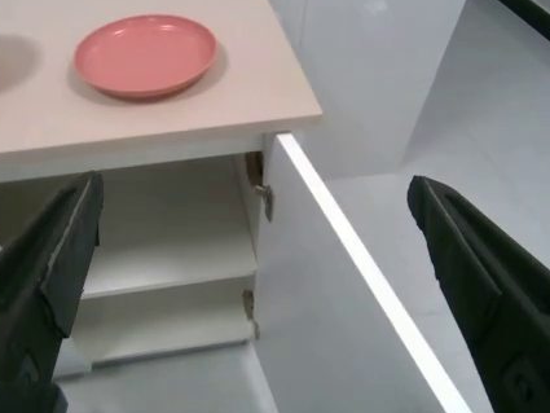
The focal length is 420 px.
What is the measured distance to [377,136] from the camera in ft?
4.704

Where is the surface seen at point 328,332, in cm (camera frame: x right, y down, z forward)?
(5.9, 14.3, 49.7)

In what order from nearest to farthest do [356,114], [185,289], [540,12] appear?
1. [185,289]
2. [356,114]
3. [540,12]

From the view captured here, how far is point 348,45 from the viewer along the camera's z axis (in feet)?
3.663

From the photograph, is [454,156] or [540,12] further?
[540,12]

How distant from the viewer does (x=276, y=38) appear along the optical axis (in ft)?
1.911

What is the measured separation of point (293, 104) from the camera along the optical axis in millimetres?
487

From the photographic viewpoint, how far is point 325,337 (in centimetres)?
51.0

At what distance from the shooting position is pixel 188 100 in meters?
0.477

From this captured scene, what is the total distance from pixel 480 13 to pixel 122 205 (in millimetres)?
2052

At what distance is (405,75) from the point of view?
124.8 centimetres

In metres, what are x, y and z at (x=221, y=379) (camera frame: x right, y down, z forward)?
(-0.133, 0.424, 1.033)

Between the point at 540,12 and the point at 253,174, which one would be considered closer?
the point at 253,174

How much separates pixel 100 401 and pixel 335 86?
3.389 feet

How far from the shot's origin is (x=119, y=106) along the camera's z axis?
0.460 m

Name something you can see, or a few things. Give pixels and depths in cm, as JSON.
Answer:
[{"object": "open cupboard", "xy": [165, 263], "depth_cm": 76.0}]

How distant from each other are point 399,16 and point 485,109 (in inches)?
32.88

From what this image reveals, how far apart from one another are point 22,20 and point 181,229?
436 millimetres
